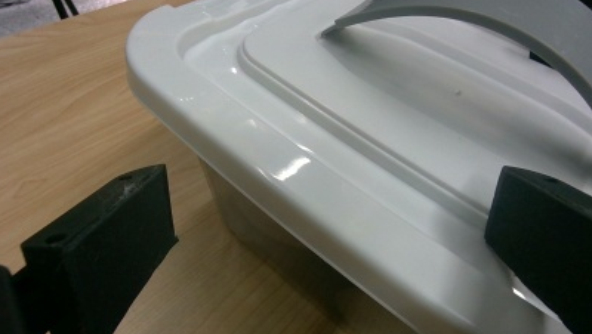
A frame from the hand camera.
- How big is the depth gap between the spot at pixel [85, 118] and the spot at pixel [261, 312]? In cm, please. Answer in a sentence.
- The spot at pixel [85, 118] sits deeper in the scene than the spot at pixel [261, 312], by 7.6 centimetres.
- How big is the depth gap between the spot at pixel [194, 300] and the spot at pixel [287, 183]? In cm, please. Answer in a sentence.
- The spot at pixel [194, 300] sits deeper in the scene than the spot at pixel [287, 183], by 10.7 centimetres.
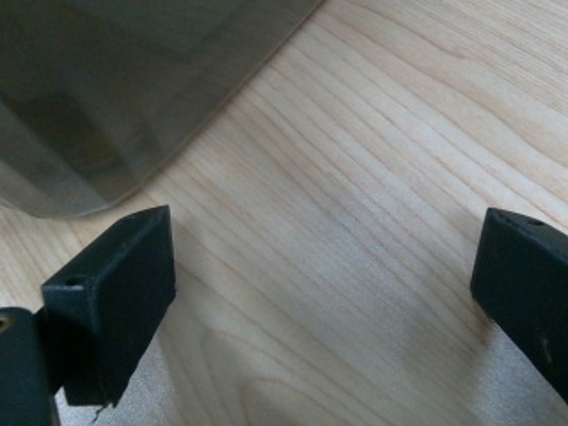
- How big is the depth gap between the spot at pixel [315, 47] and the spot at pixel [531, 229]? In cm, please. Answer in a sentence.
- The spot at pixel [315, 47] sits deeper in the scene than the spot at pixel [531, 229], by 6.9 centimetres.
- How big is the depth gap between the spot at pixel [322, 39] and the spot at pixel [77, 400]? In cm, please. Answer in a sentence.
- The spot at pixel [322, 39] sits deeper in the scene than the spot at pixel [77, 400], by 8.2 centimetres.
